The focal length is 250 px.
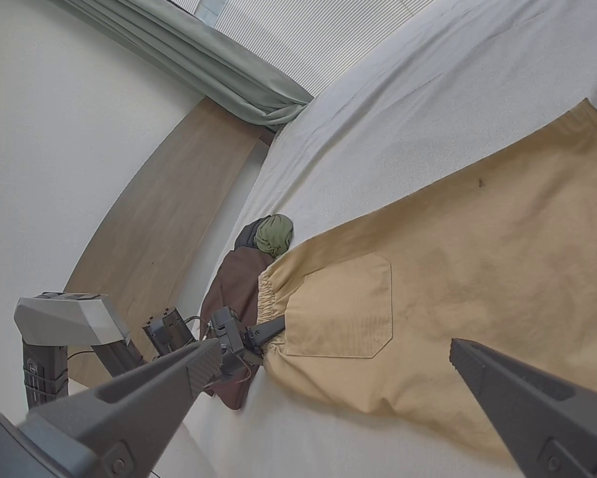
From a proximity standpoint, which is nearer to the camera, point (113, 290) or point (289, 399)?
point (289, 399)

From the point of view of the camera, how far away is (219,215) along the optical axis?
116.3 centimetres

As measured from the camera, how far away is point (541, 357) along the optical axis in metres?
0.116

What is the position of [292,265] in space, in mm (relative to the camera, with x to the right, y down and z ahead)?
(-9, 39, 369)

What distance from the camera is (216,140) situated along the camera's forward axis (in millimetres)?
1213

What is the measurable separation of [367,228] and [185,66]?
4.456 feet

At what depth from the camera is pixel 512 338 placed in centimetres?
13.9

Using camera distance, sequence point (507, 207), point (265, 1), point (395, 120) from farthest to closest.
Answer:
point (265, 1) → point (395, 120) → point (507, 207)

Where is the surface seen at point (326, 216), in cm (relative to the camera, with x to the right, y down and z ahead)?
(5.3, -4.2, 47.2)

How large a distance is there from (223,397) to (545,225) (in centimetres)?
53.5

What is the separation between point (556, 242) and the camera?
13.1 cm

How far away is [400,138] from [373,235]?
20.7cm

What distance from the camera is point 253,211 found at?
0.916 metres

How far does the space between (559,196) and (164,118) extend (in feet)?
4.844

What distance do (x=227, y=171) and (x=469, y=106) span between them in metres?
1.114

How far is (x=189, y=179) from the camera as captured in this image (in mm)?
1087

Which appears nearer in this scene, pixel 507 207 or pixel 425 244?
pixel 507 207

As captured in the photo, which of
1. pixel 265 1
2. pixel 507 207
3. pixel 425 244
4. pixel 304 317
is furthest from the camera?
pixel 265 1

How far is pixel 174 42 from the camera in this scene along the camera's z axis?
98.6cm

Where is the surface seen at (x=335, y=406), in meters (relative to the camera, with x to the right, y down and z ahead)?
(0.037, 0.193, 0.256)

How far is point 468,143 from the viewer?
0.253 meters

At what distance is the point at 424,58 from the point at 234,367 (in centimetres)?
69.7

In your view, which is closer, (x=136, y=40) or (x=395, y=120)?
(x=395, y=120)
